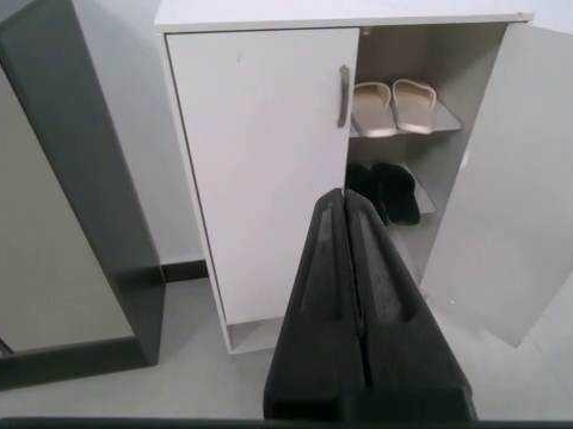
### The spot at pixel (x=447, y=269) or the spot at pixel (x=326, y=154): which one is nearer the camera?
The spot at pixel (x=326, y=154)

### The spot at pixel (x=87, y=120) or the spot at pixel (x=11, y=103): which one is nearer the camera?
The spot at pixel (x=11, y=103)

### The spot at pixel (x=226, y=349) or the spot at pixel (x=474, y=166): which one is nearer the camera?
The spot at pixel (x=474, y=166)

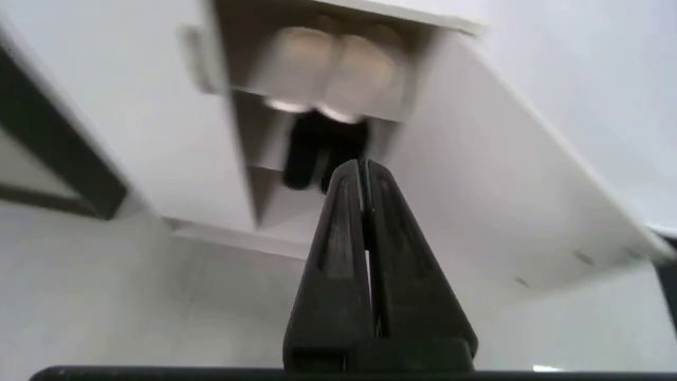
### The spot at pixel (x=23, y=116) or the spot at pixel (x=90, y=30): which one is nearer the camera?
The spot at pixel (x=90, y=30)

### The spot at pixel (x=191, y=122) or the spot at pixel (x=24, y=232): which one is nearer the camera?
The spot at pixel (x=191, y=122)

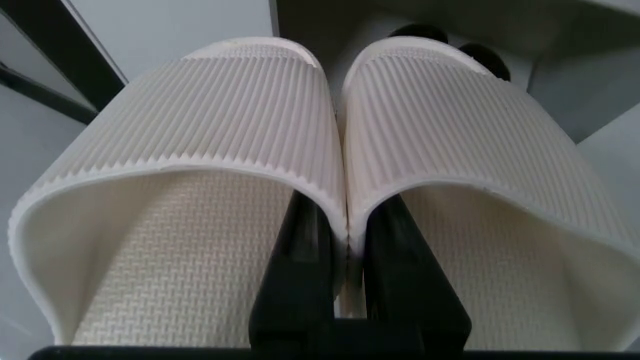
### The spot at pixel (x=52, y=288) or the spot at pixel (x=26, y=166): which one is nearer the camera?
The spot at pixel (x=52, y=288)

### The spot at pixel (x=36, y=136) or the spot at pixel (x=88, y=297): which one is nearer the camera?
The spot at pixel (x=88, y=297)

